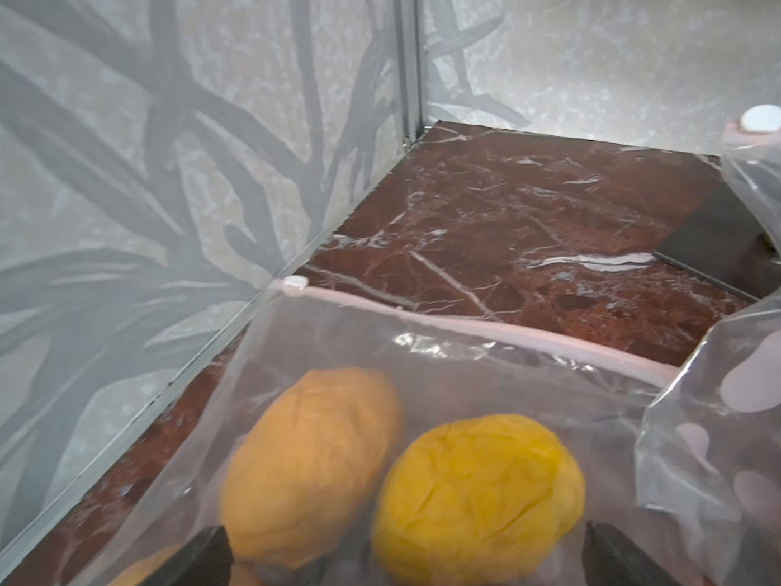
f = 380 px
Measured against the claw, the white slider at pixel x=295, y=283 lies left.
Depth-wise, along the approach, the white slider at pixel x=295, y=283 lies in front of the fingers by 184 millimetres.
